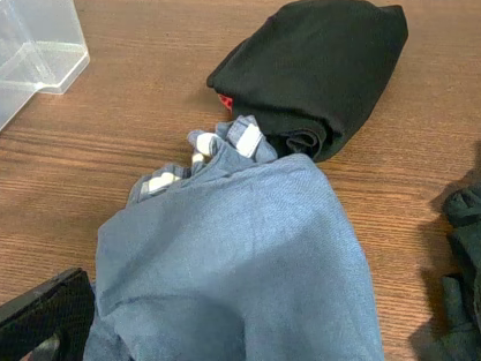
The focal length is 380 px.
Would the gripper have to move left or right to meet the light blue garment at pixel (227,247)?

left

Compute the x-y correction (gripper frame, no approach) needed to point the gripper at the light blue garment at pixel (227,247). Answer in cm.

2.1 centimetres to the left and 4.9 centimetres down

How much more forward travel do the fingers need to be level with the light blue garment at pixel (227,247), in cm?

7.8 centimetres

